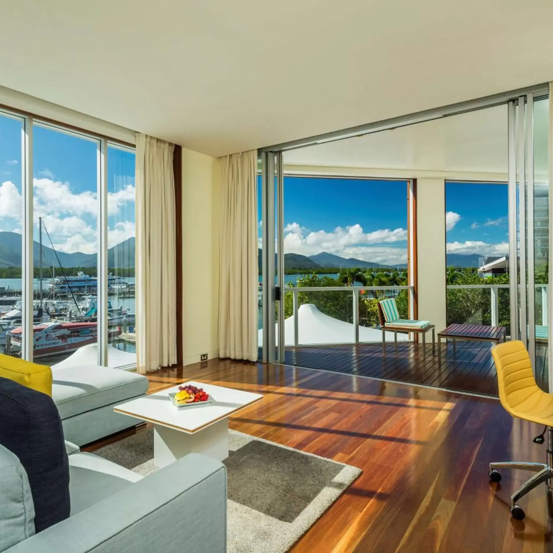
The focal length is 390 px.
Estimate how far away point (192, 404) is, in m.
2.371
